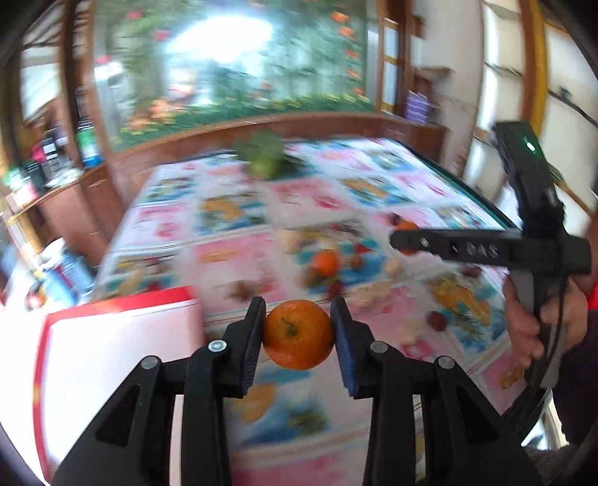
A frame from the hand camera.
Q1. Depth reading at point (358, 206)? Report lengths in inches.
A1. about 15.5 inches

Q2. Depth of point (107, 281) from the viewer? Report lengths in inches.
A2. about 9.9 inches

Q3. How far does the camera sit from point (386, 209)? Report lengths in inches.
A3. about 15.2 inches

